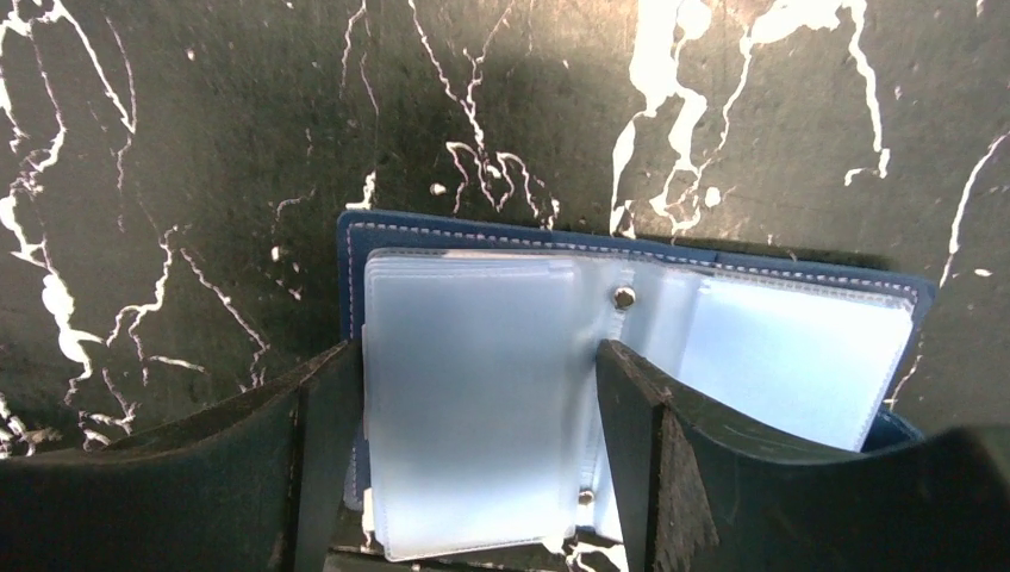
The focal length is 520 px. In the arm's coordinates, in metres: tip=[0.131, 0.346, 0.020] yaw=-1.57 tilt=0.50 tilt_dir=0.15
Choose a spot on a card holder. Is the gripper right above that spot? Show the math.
Card holder: at (488, 322)
Where the gripper would land: (478, 352)
Error right in the picture ≈ 0.003 m
Error up in the picture ≈ 0.012 m
Picture right, in the arm's axes = (cos(yaw), sin(yaw)) = (cos(-1.57), sin(-1.57)) = (0.001, -1.000)
Picture up, in the arm's axes = (-sin(yaw), cos(yaw)) = (1.000, 0.001)
Move = error right × picture right + error up × picture up = 0.003 × (0.001, -1.000) + 0.012 × (1.000, 0.001) = (0.012, -0.003) m
Target = tip + move = (0.131, 0.346) + (0.012, -0.003) = (0.143, 0.343) m
Distance to move = √(0.012² + (-0.003)²) = 0.012 m
Lined up (within 0.02 m)? 0.012 < 0.02, so yes
